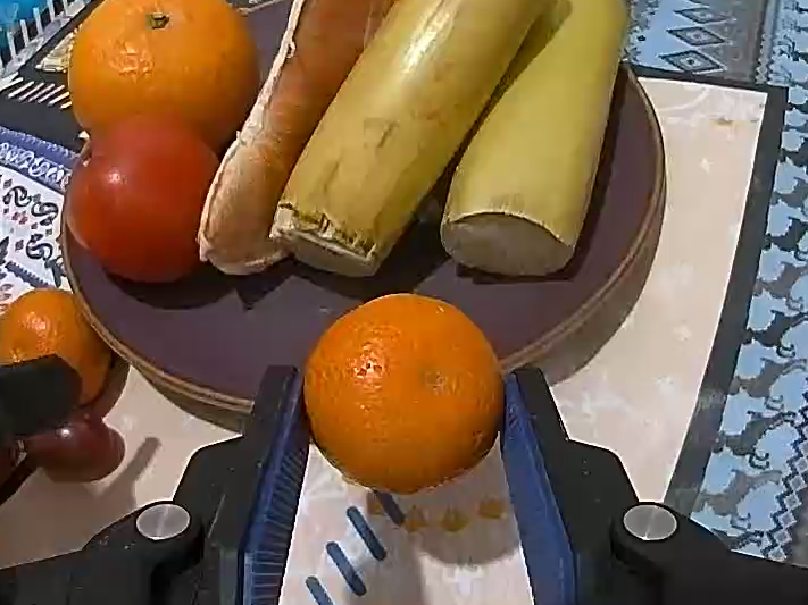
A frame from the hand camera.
<question>To touch the pink grapefruit wedge, would the camera have to travel farther than the small tangerine located at (x=405, y=392) is from it?
A: yes B: no</question>
<answer>A: yes</answer>
<question>Making a two-panel strip of the pink grapefruit wedge and the red tomato located at (x=141, y=199) arranged as they are in the photo, which panel goes on the left, the red tomato located at (x=141, y=199) or the pink grapefruit wedge?
A: the red tomato B: the pink grapefruit wedge</question>
<answer>A: the red tomato</answer>
<question>If the image were rotated 180 degrees, which side of the red tomato located at (x=141, y=199) would the pink grapefruit wedge be on, right or left?
A: left B: right</question>
<answer>A: left</answer>
<question>Relative to the pink grapefruit wedge, does the small tangerine located at (x=405, y=392) belong to the foreground or the background of the shot?
A: the foreground B: the background</question>
<answer>A: the foreground</answer>
